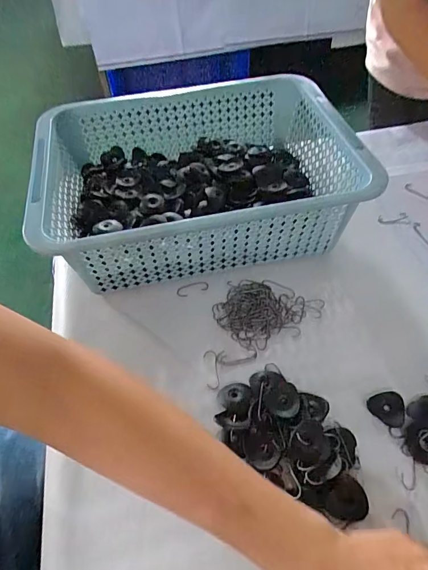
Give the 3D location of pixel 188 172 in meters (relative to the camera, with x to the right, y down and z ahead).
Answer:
(-0.036, -0.162, 0.567)

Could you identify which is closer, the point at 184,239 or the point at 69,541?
the point at 69,541

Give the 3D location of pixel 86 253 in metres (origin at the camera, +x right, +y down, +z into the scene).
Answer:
(-0.132, -0.032, 0.411)

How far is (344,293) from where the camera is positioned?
482 millimetres

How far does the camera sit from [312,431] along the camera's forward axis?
364 mm

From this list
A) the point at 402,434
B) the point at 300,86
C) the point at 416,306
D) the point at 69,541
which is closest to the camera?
the point at 69,541

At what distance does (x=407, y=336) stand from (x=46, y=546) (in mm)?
410

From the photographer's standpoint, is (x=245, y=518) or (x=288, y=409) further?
(x=288, y=409)

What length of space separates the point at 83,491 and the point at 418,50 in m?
0.78

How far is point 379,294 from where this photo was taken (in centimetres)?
48.0

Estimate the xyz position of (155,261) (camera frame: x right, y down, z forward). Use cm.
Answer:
(-6.8, -2.6, 45.3)

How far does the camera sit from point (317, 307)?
0.47 metres

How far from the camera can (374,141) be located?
2.253 ft

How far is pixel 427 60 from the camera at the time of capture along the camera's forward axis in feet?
2.16

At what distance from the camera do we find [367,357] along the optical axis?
429 millimetres

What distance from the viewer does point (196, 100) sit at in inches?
23.35

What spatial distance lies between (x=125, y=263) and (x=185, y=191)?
0.496 ft

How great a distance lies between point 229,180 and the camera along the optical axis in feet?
1.78

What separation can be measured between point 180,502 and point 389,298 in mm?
341

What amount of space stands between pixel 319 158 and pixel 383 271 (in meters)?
0.18

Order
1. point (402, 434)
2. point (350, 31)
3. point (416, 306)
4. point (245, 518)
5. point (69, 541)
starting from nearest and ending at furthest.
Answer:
point (245, 518) → point (69, 541) → point (402, 434) → point (416, 306) → point (350, 31)

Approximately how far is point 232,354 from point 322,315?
11.7 cm

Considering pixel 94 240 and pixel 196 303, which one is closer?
pixel 94 240
